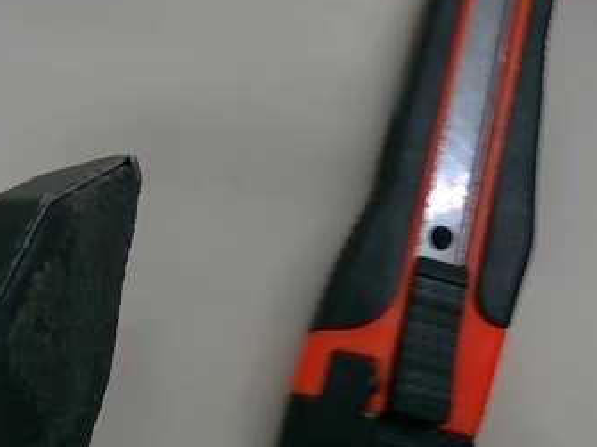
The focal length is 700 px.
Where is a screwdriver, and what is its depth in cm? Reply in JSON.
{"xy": [400, 353], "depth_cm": 13.4}
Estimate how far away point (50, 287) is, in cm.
6.7
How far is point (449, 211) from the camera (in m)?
0.145
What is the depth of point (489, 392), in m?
0.133
